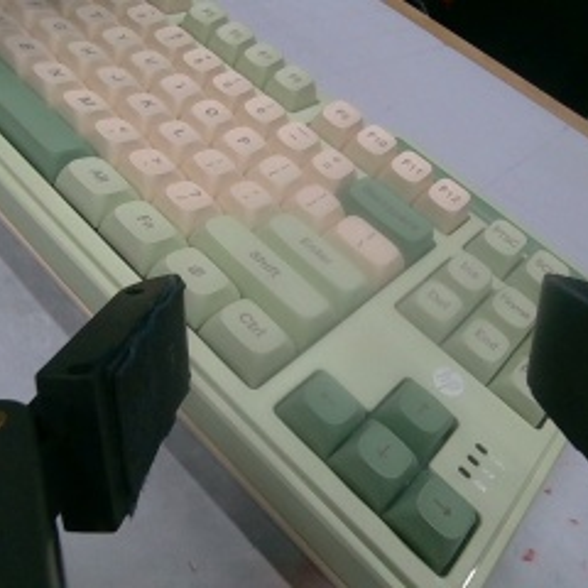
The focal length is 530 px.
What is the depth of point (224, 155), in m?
0.197
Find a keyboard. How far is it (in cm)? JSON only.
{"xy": [160, 153], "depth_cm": 18.1}
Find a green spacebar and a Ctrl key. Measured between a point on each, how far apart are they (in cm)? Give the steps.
Green spacebar: at (30, 126), depth ≈ 17.2 cm
Ctrl key: at (241, 331), depth ≈ 14.5 cm
Difference in the image plane ≈ 9.7 cm
Depth difference = 17.2 - 14.5 = 2.7 cm
Distance = √(difference in the image plane² + depth difference²) = √(9.7² + 2.7²) = 10.1 cm
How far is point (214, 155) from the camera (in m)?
0.188
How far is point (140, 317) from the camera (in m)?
0.082
